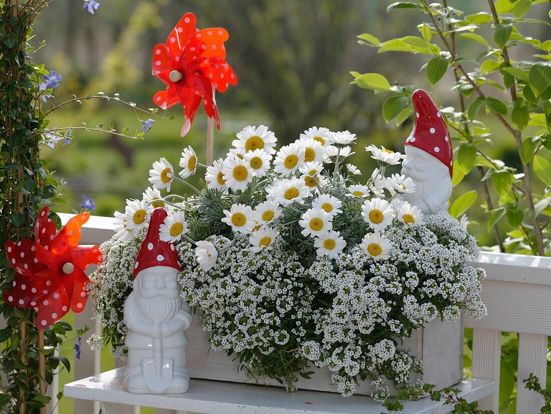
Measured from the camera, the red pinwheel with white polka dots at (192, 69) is 153 cm away.
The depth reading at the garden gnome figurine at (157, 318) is 138 cm.
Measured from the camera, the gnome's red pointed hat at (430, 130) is 144 cm away.
